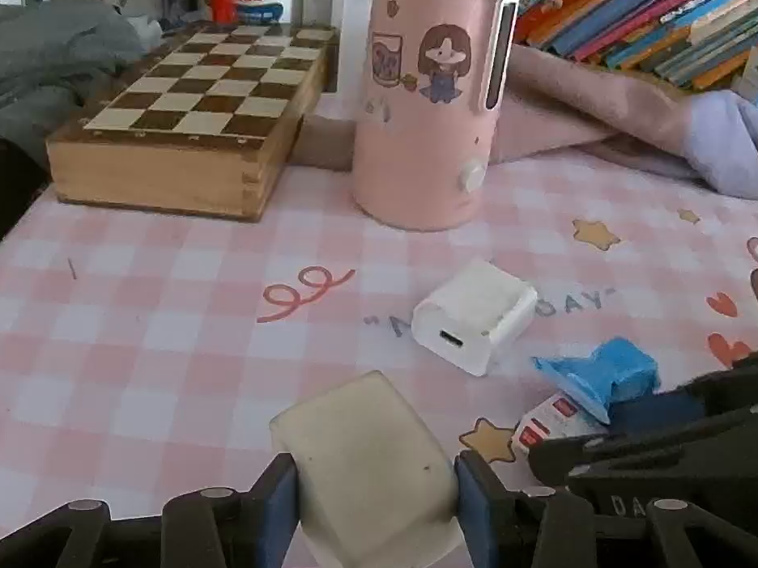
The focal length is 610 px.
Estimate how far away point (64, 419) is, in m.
0.240
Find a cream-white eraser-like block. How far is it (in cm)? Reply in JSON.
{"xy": [378, 486], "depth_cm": 13.9}
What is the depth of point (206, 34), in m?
0.492
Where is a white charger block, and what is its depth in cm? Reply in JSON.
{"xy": [477, 314], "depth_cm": 28.0}
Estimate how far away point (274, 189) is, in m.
0.385
